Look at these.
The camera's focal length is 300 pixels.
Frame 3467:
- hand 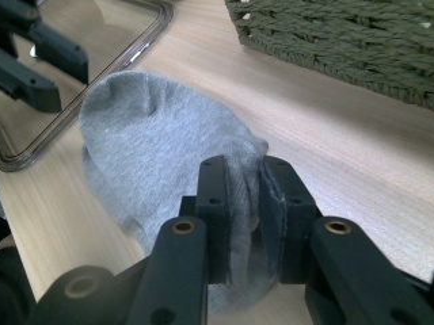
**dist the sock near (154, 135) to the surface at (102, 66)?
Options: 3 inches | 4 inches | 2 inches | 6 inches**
6 inches

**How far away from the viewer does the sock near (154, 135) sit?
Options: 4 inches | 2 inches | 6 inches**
6 inches

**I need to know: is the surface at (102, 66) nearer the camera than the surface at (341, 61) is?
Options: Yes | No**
No

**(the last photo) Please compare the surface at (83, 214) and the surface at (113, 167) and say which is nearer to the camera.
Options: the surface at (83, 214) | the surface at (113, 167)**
the surface at (113, 167)

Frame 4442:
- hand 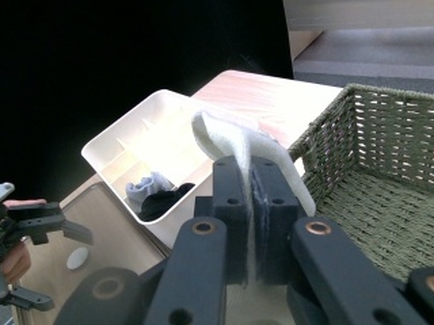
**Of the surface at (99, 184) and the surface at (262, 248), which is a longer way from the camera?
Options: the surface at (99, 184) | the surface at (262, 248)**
the surface at (99, 184)

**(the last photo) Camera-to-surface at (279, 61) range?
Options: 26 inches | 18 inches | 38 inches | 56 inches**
56 inches

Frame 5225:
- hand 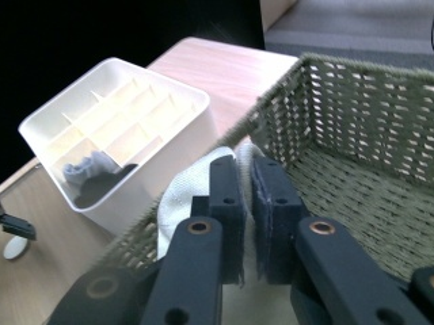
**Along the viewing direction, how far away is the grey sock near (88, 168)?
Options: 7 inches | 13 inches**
13 inches

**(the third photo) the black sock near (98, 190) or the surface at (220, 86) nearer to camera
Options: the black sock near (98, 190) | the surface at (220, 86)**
the black sock near (98, 190)

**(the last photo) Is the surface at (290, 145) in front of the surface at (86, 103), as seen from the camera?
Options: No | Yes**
Yes

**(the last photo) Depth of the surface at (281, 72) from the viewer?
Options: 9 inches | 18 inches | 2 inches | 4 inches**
18 inches

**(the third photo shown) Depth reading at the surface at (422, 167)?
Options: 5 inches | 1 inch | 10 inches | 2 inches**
10 inches

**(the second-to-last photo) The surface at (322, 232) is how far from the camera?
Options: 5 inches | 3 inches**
3 inches

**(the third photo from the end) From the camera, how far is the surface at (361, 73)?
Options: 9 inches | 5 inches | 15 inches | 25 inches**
5 inches

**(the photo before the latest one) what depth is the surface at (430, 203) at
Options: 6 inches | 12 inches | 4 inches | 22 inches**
12 inches

